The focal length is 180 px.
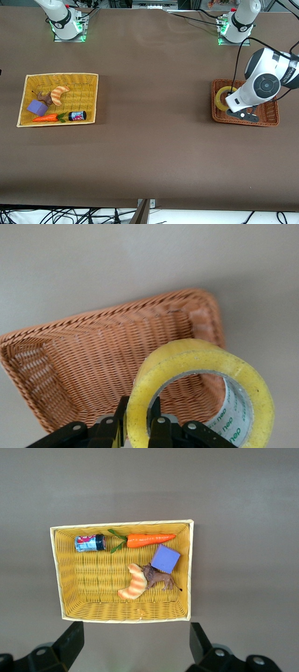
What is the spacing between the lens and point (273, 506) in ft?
1.709

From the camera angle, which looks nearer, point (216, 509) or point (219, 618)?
point (216, 509)

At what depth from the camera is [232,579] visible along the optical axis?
1.842ft

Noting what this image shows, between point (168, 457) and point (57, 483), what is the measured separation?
0.334 meters

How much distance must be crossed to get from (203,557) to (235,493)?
20.2cm

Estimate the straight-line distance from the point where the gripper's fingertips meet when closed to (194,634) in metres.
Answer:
0.055

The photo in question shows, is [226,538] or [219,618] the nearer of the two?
[226,538]

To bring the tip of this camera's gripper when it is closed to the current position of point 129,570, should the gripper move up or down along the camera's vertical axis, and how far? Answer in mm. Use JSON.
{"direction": "up", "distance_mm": 30}

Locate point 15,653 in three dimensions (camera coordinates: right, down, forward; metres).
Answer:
(-0.476, 0.325, 0.631)

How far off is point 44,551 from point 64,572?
0.354 feet

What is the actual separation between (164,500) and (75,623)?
459 mm

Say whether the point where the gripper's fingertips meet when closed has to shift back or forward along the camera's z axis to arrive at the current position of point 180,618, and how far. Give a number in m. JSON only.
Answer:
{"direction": "forward", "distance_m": 0.351}

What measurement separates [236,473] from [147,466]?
0.836 ft

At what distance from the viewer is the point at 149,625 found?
597mm

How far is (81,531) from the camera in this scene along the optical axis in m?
0.503

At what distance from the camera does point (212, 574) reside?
56.1 centimetres

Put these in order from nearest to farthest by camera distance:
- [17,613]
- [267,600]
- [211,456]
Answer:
1. [211,456]
2. [267,600]
3. [17,613]

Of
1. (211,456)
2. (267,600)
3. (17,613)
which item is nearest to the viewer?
(211,456)

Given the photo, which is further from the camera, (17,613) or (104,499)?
(17,613)

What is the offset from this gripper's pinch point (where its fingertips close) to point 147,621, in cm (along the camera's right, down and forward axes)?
(0.0, 11.6, 35.9)

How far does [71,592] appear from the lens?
0.564 meters

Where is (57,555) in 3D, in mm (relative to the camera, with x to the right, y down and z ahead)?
(-260, -14, 504)

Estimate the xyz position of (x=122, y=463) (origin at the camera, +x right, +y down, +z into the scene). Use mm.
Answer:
(-82, -277, 514)

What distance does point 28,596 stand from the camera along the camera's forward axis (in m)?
0.595

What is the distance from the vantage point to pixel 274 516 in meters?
0.525

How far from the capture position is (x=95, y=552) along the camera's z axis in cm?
55.9

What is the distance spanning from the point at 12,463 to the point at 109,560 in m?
0.394
